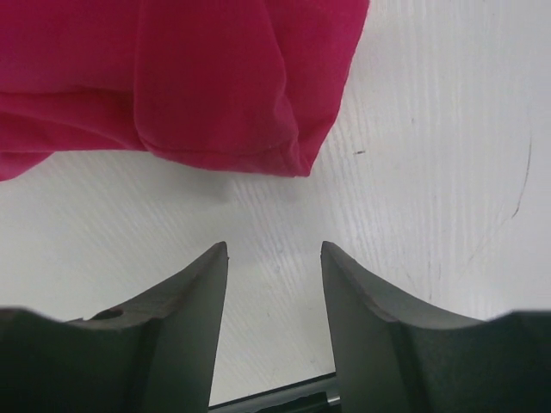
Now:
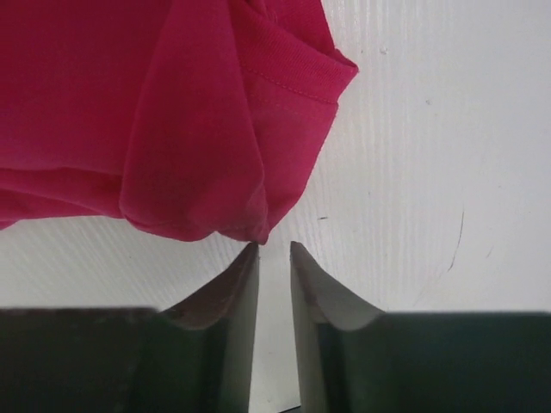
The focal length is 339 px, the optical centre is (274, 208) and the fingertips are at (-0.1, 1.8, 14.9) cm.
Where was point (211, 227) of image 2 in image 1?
[233, 154]
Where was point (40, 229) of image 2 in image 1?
[69, 168]
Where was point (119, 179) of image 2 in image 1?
[131, 97]
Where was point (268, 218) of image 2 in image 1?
[300, 148]
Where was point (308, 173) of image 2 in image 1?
[341, 89]
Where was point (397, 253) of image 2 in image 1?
[448, 195]
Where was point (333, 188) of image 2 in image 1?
[370, 115]
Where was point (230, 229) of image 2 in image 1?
[254, 157]
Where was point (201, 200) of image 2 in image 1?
[220, 121]
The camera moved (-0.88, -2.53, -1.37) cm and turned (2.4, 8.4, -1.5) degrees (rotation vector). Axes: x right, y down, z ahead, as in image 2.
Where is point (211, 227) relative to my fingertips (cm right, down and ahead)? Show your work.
Same point in image 1: (233, 154)
Lens distortion: small
Corrected for the turn = (233, 154) rotated by (-2.4, -8.4, 1.5) degrees = (183, 165)
Parallax in y = 165 − 227 = -62 px
Pixels from centre = 165 − 208 = -43 px
Depth = (focal length × move down − pixels from centre × move ahead) ÷ parallax = (339 × (-2.53) − (-43) × (-1.37)) ÷ (-62) = (-857.67 − 58.91) ÷ (-62) = -916.58 ÷ (-62) = 14.8 cm
Right of the camera = (x − centre x) × depth ÷ focal length = (211 − 274) × 14.8 ÷ 339 = -2.8 cm
Down from the camera = (y − centre y) × depth ÷ focal length = (227 − 208) × 14.8 ÷ 339 = 0.8 cm
From the fingertips = (right, down, depth) − fingertips = (-2.8, 0.8, 14.8) − (-0.1, 1.8, 14.9) = (-2.7, -1.0, -0.1) cm
If I closed now, would that point be between the fingertips? maybe
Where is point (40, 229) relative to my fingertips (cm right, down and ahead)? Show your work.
Same point in image 1: (69, 168)
Lens distortion: small
Corrected for the turn = (69, 168) rotated by (-2.4, -8.4, 1.5) degrees = (-4, 172)
Parallax in y = 172 − 229 = -57 px
Pixels from centre = 172 − 208 = -36 px
Depth = (focal length × move down − pixels from centre × move ahead) ÷ parallax = (339 × (-2.53) − (-36) × (-1.37)) ÷ (-57) = (-857.67 − 49.32) ÷ (-57) = -906.99 ÷ (-57) = 15.9 cm
Right of the camera = (x − centre x) × depth ÷ focal length = (40 − 274) × 15.9 ÷ 339 = -11.0 cm
Down from the camera = (y − centre y) × depth ÷ focal length = (229 − 208) × 15.9 ÷ 339 = 1.0 cm
From the fingertips = (right, down, depth) − fingertips = (-11.0, 1.0, 15.9) − (-0.1, 1.8, 14.9) = (-10.9, -0.8, 1.0) cm
If I closed now, would that point be between the fingertips? no
